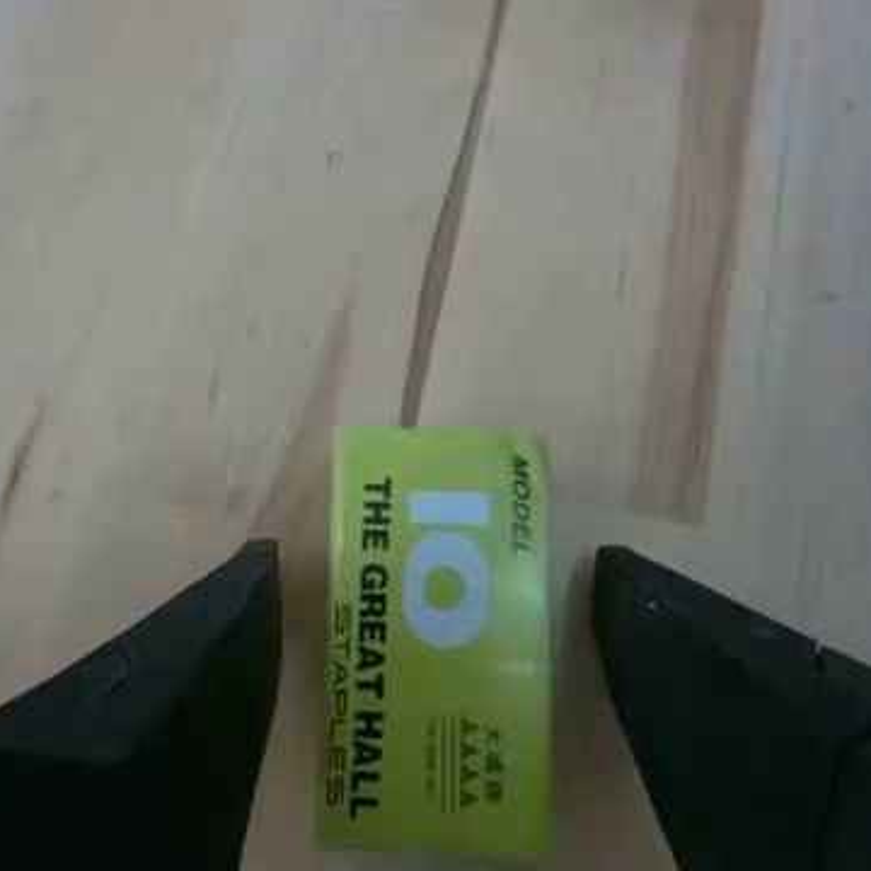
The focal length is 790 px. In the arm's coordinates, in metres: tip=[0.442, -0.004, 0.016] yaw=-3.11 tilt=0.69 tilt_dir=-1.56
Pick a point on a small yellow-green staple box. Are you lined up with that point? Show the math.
Small yellow-green staple box: pixel (436, 642)
Where the gripper would land, going straight down: (442, 579)
Error right in the picture ≈ -0.002 m
Error up in the picture ≈ -0.009 m
Picture right, in the arm's axes = (cos(yaw), sin(yaw)) = (cos(-3.11), sin(-3.11)) = (-1.000, -0.032)
Picture up, in the arm's axes = (-sin(yaw), cos(yaw)) = (0.032, -1.000)
Move = error right · picture right + error up · picture up = -0.002 · (-1.000, -0.032) + (-0.009) · (0.032, -1.000) = (0.002, 0.009) m
Goal = tip + move = (0.442, -0.004) + (0.002, 0.009) = (0.444, 0.005) m
Length of the move = √(0.002² + 0.009²) = 0.009 m
Lined up (within 0.02 m)? 0.009 < 0.02, so yes
